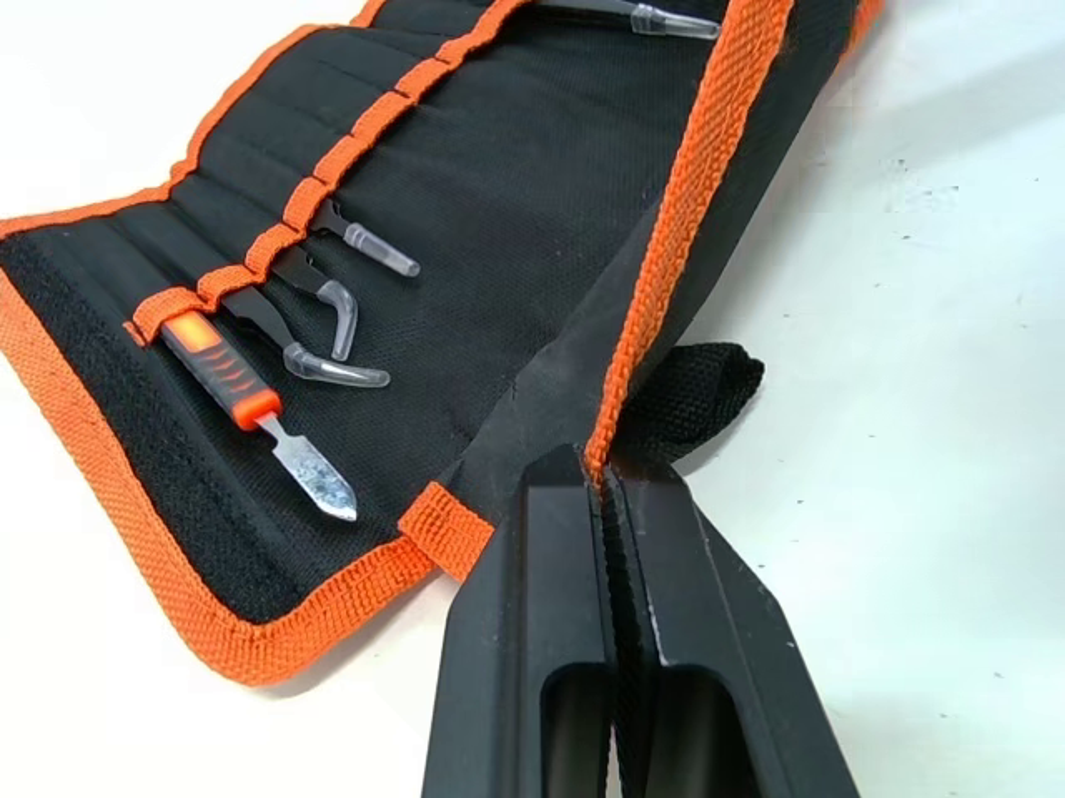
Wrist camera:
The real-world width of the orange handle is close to 0.4 inches.
